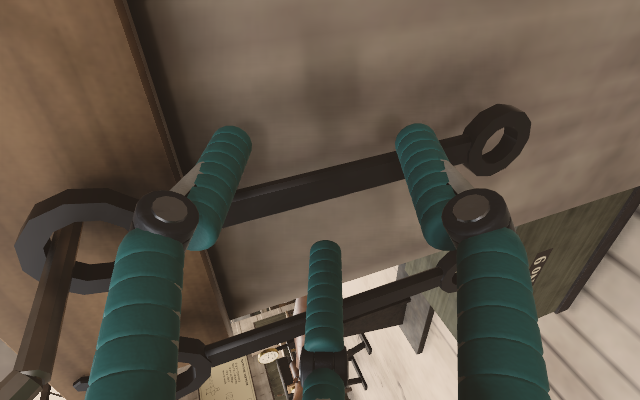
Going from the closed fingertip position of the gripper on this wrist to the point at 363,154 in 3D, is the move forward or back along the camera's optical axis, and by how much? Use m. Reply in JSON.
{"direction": "forward", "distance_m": 0.055}

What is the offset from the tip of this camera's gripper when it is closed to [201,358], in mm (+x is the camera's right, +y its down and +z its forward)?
(-56, 73, 34)

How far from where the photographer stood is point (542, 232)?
1.099 meters

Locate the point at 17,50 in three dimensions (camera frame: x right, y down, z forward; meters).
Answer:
(-0.083, -0.041, 0.099)

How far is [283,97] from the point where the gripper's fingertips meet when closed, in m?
0.051

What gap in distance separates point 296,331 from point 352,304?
0.032m

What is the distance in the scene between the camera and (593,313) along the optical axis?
147.1 cm

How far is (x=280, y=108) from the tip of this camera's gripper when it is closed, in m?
0.049

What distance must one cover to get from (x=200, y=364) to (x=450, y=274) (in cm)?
13.8

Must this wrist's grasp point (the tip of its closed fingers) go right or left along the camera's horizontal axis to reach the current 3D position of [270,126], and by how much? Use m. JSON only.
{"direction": "left", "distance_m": 0.023}

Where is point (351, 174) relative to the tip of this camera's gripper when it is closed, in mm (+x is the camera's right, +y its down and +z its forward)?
(11, -10, 10)

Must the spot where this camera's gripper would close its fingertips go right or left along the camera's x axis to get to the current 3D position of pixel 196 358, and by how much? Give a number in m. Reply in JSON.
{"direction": "left", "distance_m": 0.057}

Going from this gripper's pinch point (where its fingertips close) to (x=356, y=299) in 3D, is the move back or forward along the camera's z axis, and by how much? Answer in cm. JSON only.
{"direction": "forward", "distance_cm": 5.7}

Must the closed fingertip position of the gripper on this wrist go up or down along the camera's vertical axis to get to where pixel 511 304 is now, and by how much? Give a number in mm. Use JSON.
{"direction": "down", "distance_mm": 19}

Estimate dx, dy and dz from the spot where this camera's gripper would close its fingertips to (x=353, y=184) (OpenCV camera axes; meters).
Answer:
(0.012, -0.006, 0.013)

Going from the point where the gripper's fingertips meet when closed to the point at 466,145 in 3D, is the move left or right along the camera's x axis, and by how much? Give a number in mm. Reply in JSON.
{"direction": "right", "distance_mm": 61}

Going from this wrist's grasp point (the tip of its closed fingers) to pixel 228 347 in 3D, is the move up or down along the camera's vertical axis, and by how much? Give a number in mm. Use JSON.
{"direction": "down", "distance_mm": 70}

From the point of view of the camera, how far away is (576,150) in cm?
25.1

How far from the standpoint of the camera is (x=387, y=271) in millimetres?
3394
